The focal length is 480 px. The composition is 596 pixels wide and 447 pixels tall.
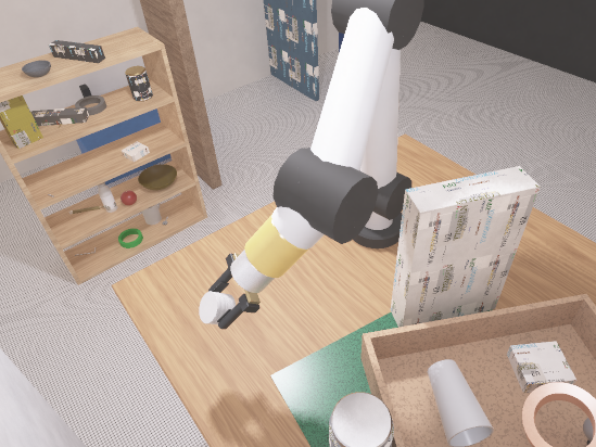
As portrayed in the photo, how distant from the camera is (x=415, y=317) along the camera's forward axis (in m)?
0.851

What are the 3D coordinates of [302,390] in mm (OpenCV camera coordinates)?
(7, 279, 807)

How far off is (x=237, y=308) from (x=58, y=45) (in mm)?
1372

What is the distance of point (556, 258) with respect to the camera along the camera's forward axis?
0.985 metres

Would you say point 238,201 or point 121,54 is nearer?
point 121,54

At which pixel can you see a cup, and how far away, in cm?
(457,406), 70.2 cm

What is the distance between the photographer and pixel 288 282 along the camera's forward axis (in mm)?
981

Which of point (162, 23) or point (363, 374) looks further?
point (162, 23)

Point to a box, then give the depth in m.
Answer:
[459,244], 0.743 m

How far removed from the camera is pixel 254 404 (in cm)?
79.7

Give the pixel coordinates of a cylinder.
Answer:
(215, 306)

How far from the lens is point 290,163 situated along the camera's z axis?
619 millimetres

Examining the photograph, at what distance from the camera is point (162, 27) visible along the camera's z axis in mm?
1980

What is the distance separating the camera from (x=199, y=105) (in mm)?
2116

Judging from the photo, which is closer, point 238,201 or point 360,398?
point 360,398

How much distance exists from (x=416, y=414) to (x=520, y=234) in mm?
332

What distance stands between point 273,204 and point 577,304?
2.185 feet

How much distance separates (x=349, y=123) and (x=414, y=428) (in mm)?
479

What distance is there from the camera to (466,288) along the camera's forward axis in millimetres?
829

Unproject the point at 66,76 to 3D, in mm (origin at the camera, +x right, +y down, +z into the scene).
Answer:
(-739, -470, 1566)
